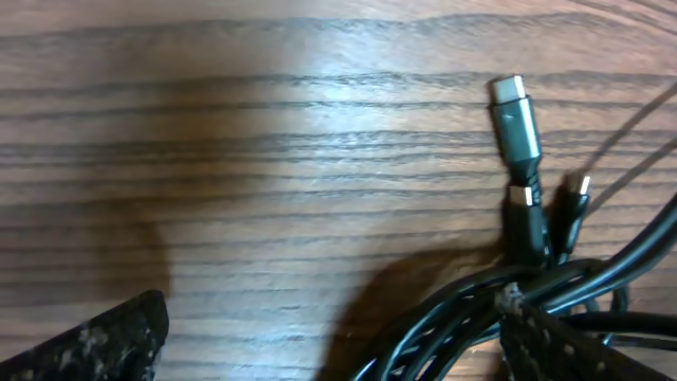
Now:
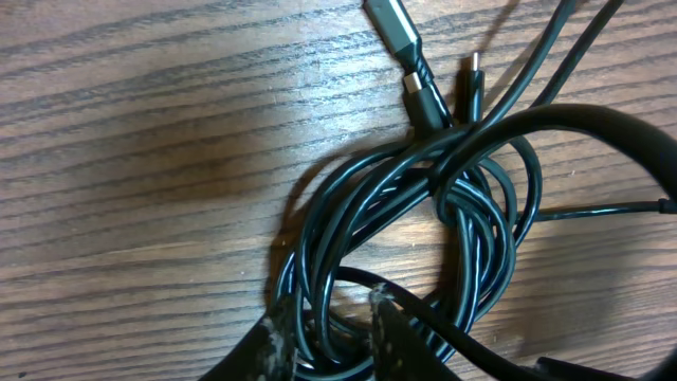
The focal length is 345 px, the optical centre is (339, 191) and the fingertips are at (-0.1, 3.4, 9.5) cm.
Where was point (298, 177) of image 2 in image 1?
[376, 269]
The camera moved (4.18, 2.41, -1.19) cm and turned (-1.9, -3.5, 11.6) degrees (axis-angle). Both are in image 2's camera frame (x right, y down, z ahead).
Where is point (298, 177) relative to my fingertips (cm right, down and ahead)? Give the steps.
Match in image 1: (376, 269)
Lens distortion: small
With the camera's turn undone = (376, 269) rotated by (1.9, 3.5, -11.6) degrees = (411, 247)
Disparity in x = 411 - 298 = 113 px
Pixels from centre = 411 - 339 = 72 px
Depth = (focal length · move right - pixels from centre · move ahead) / disparity = (345 · 4.18 - 72 · (-1.19)) / 113 = (1442.1 - (-85.68)) / 113 = 1527.78 / 113 = 13.5 cm
Right of the camera = (x - centre x) · depth / focal length = (298 - 339) · 13.5 / 345 = -1.6 cm
Down from the camera = (y - centre y) · depth / focal length = (177 - 191) · 13.5 / 345 = -0.5 cm
Offset = (right, down, depth) - fingertips = (-1.6, -0.5, 13.5) - (-0.1, 3.4, 9.5) = (-1.5, -3.9, 4.0) cm
Between the fingers? no
